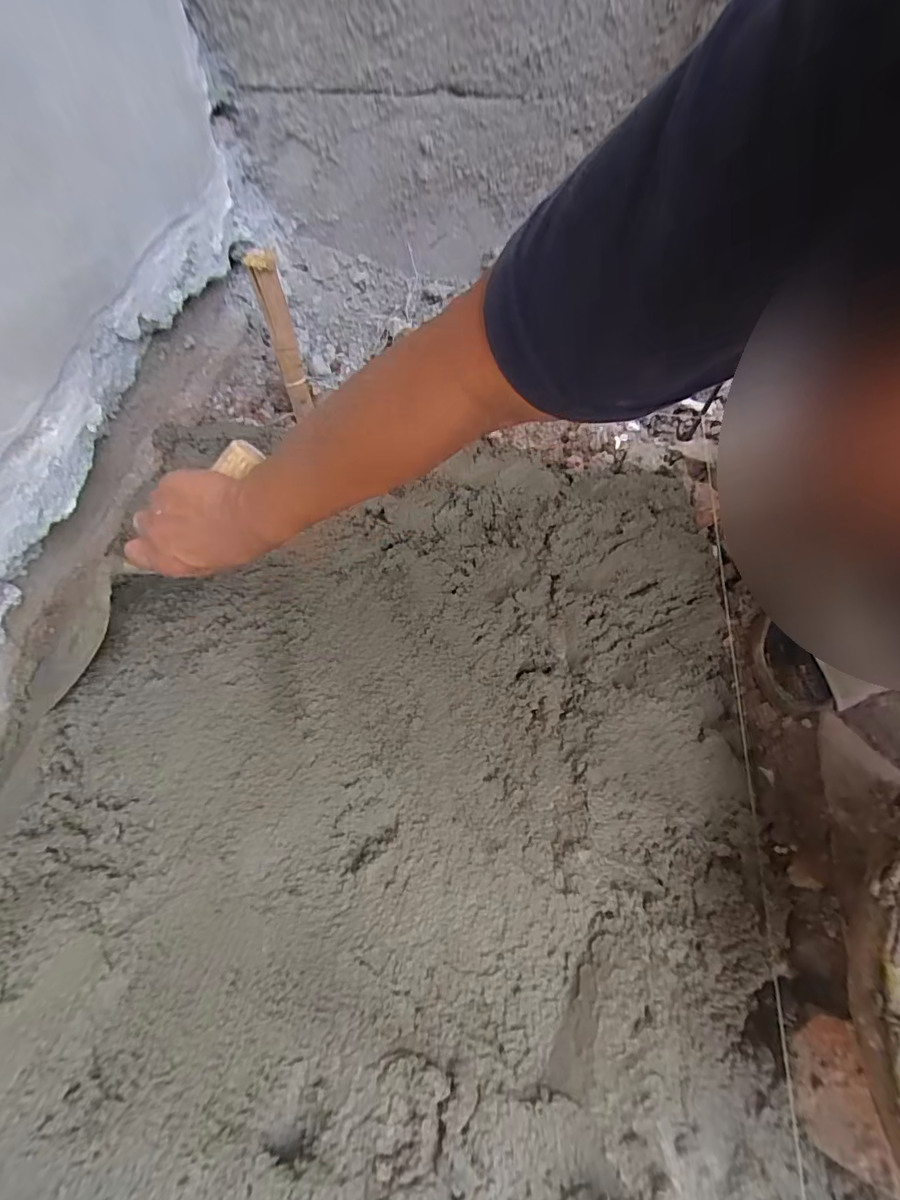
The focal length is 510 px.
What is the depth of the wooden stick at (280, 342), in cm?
57.9
